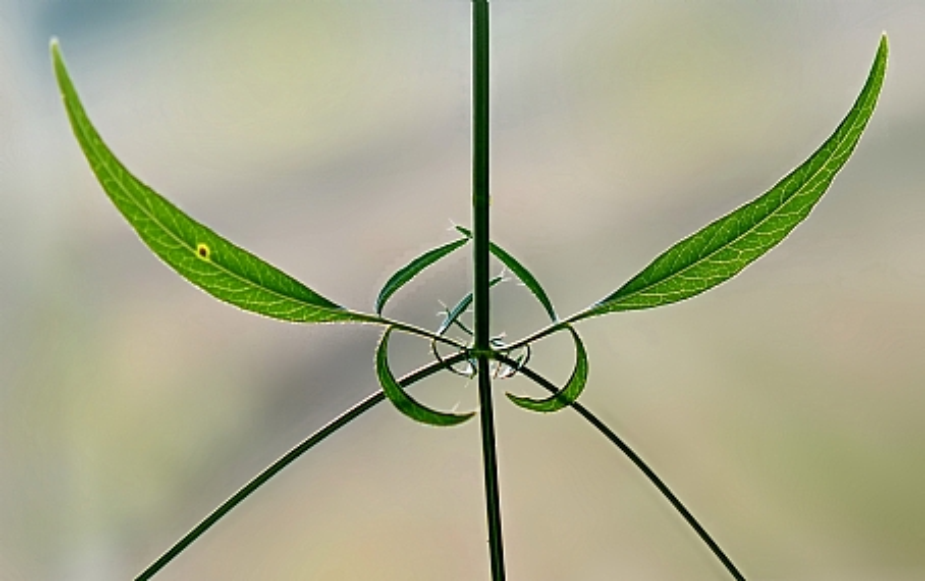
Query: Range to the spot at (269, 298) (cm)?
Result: It's about 19.5cm away.
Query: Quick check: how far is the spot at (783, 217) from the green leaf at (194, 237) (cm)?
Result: About 9.7cm.
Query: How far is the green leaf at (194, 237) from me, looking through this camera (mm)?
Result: The depth is 179mm.
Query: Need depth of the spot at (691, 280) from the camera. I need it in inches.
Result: The depth is 8.1in.
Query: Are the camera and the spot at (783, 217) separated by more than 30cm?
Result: No
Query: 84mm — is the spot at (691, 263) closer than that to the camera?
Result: No
